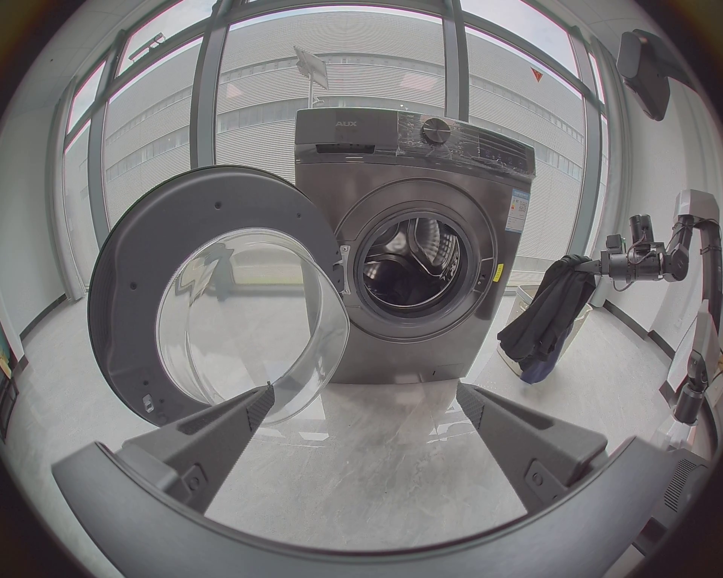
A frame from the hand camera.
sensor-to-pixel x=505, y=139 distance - 324 mm.
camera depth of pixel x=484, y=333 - 593 mm.
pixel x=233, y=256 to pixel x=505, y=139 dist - 606 mm.
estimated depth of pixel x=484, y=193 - 389 mm.
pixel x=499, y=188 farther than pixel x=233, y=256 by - 153 mm.
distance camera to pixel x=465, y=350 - 625 mm.
